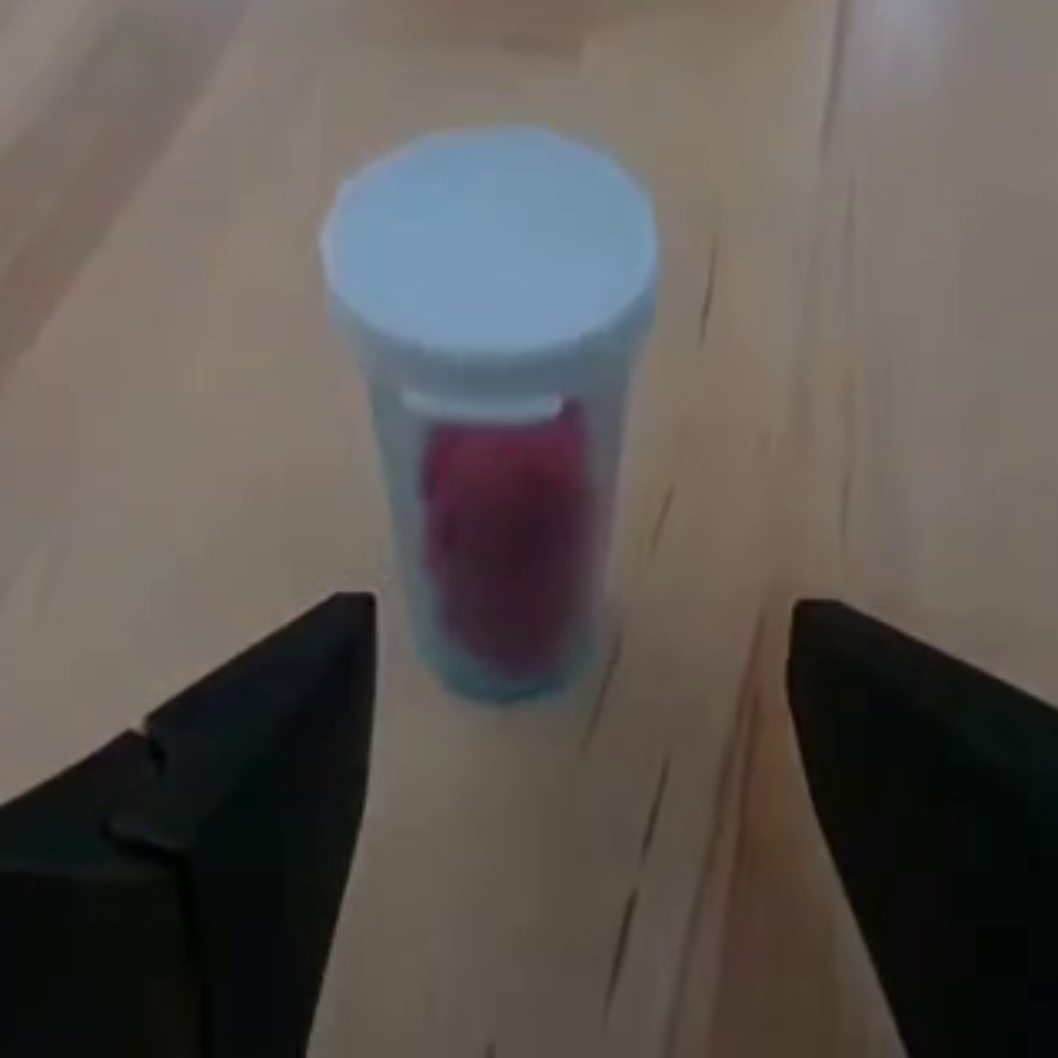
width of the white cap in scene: 0.027 meters
